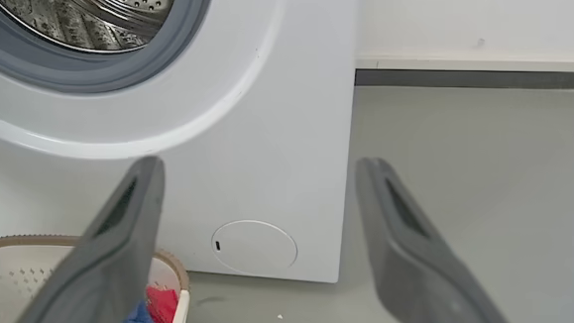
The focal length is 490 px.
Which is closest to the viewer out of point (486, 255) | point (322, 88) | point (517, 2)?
point (322, 88)

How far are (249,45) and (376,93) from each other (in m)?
0.69

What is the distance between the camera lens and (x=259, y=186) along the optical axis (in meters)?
0.58

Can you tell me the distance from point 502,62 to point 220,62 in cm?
79.4

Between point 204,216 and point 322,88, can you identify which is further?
point 204,216

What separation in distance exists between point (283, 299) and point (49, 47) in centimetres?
44.8

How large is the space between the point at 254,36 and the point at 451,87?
0.77 meters

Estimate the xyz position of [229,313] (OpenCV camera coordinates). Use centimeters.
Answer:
(-8.1, 20.9, 67.8)

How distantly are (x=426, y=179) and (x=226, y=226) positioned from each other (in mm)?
423

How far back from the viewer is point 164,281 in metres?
0.58

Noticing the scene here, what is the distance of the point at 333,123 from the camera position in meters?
0.51

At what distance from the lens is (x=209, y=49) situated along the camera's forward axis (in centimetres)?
48.9

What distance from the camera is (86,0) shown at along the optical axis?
0.84m

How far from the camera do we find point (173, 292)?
56.7cm

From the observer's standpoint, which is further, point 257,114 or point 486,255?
point 486,255

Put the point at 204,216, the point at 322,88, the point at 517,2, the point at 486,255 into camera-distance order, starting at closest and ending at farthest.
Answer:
1. the point at 322,88
2. the point at 204,216
3. the point at 486,255
4. the point at 517,2

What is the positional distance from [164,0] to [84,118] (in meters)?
0.36

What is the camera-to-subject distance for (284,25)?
1.457 feet

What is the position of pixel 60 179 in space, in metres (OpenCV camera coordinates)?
(-0.285, 0.023, 0.597)

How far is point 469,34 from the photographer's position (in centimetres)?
104.9

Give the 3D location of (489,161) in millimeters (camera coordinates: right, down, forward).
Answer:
(366, 0, 923)

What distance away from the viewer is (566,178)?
88.3cm
